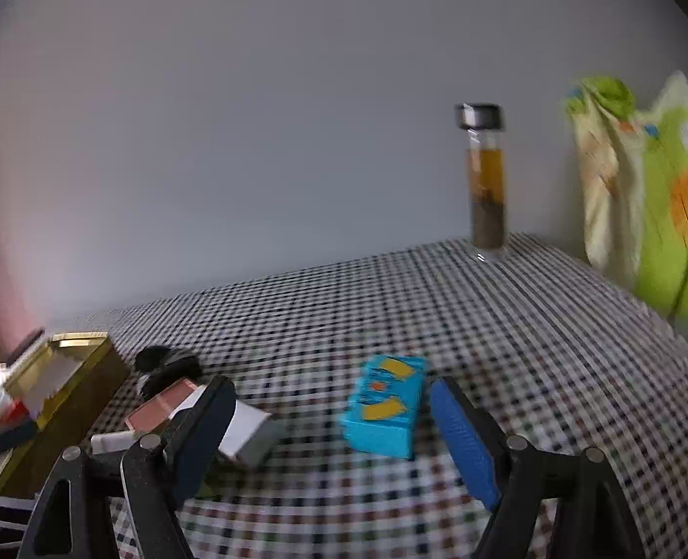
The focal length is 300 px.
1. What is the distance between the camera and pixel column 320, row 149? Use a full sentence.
The depth of pixel column 320, row 149 is 40.1cm.
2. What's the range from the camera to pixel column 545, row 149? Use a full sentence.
Pixel column 545, row 149 sits 40.6cm from the camera.
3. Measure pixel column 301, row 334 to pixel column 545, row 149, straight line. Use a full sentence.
Measured in 3D, the distance from pixel column 301, row 334 to pixel column 545, row 149 is 49.7cm.
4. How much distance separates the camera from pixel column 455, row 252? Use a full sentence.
Pixel column 455, row 252 sits 42.9cm from the camera.
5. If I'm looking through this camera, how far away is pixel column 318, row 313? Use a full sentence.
The depth of pixel column 318, row 313 is 33.3cm.
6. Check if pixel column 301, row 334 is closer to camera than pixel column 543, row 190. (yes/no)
yes
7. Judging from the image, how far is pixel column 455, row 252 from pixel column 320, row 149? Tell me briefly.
Straight-line distance, pixel column 455, row 252 to pixel column 320, row 149: 24.6cm.
